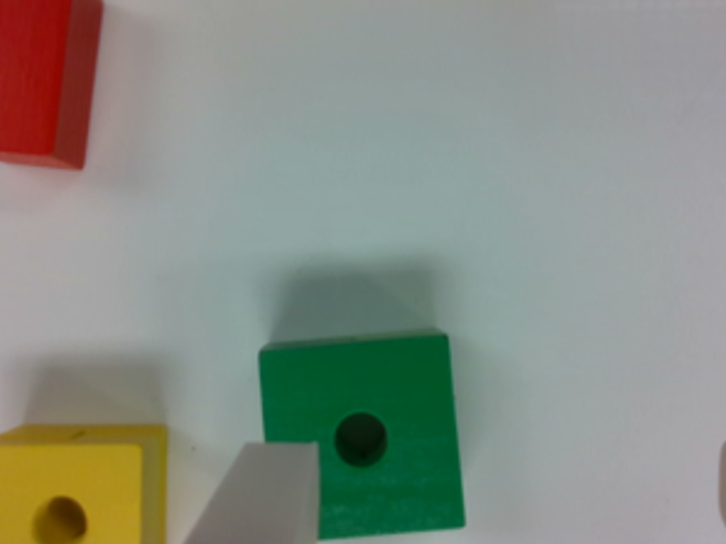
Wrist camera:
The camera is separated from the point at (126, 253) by 24.9 cm.
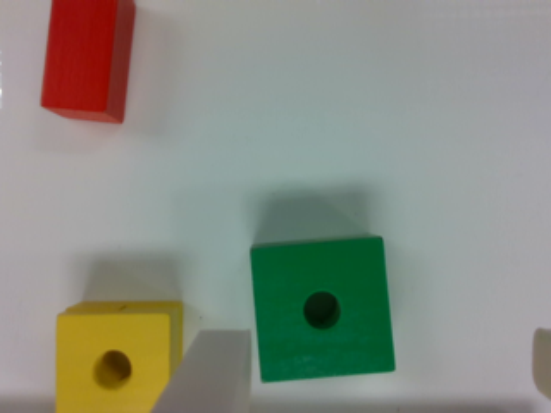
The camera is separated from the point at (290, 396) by 24.9 cm.
